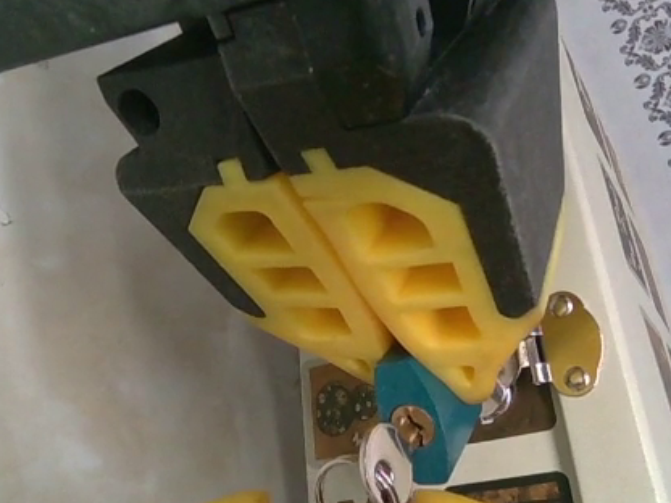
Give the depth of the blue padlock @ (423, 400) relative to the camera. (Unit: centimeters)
10.7 cm
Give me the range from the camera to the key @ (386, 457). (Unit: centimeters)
10.4 cm
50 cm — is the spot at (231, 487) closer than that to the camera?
Yes
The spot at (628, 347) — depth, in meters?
0.134 m
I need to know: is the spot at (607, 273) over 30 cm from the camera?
No
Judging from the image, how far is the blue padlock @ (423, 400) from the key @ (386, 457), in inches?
0.5 in
